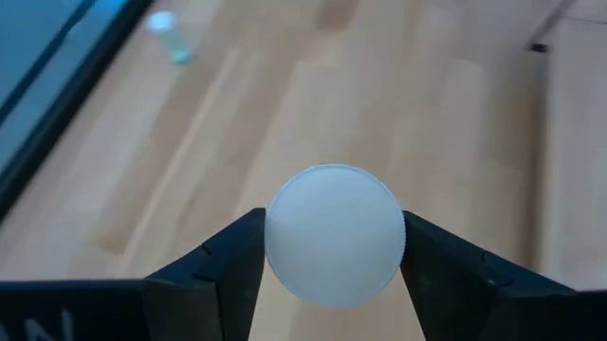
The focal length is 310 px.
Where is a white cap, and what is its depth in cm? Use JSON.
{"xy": [334, 219], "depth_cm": 9.7}
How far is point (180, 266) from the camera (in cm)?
6.6
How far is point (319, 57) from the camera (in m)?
0.400
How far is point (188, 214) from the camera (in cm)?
33.0
